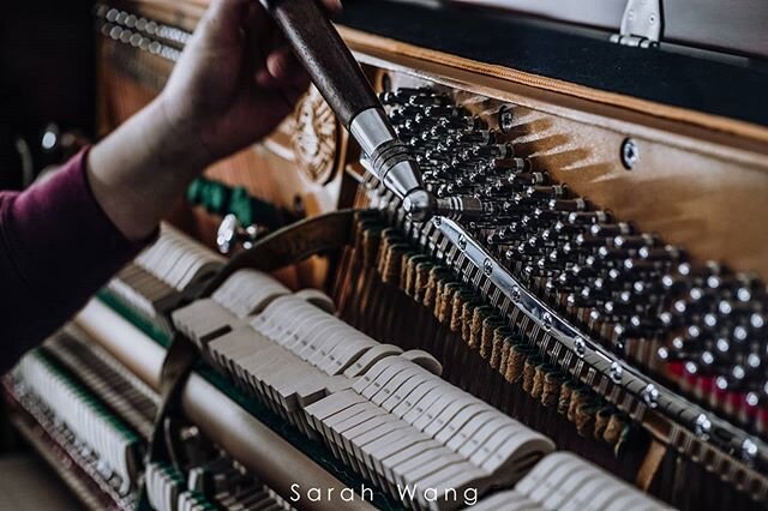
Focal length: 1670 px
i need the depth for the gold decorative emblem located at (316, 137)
51.0 in.
